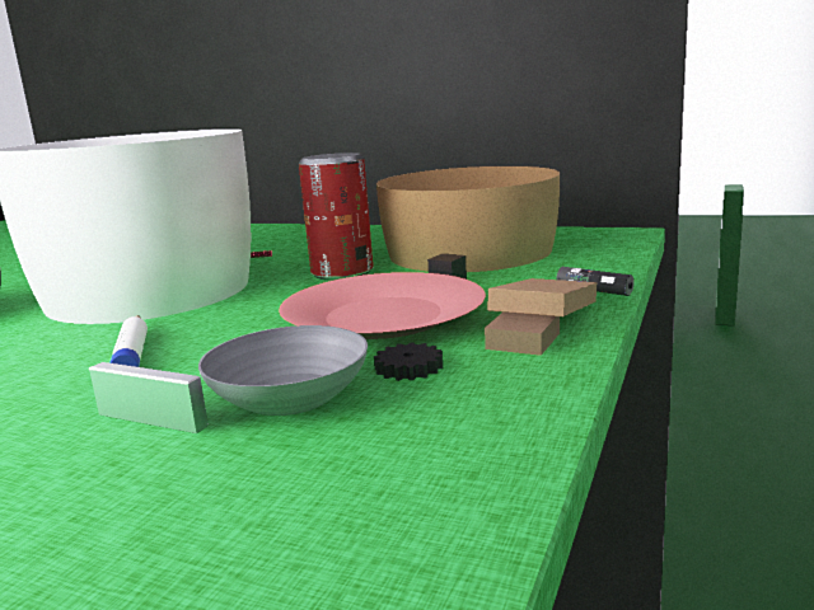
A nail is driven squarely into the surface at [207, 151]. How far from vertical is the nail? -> approximately 90 deg
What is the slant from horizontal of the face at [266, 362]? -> approximately 44 deg
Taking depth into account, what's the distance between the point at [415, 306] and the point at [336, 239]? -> approximately 14.5cm
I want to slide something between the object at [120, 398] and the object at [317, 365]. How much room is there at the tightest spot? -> approximately 0.4cm
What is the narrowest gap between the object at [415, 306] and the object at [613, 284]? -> approximately 8.0cm
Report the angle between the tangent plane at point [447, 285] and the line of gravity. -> approximately 72 deg
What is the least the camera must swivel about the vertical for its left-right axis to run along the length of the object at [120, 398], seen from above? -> approximately 26 deg
